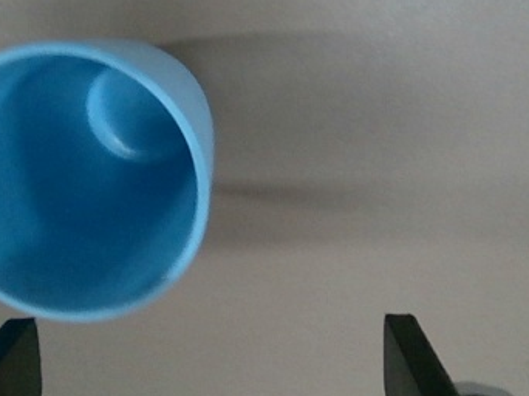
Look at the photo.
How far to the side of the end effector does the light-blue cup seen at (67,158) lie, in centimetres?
Close to 6.4 centimetres left.
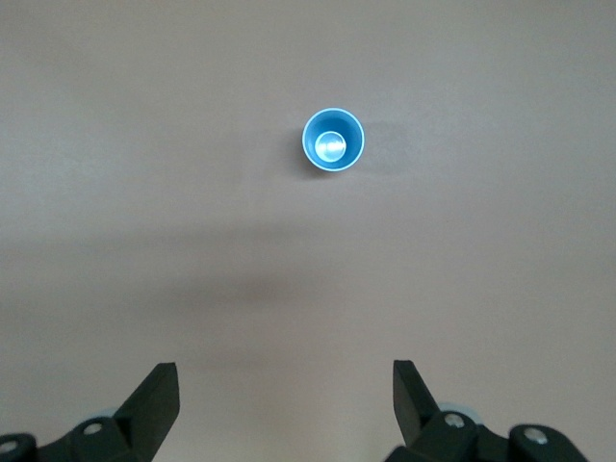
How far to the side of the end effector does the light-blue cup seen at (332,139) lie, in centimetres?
Close to 4.8 centimetres right.
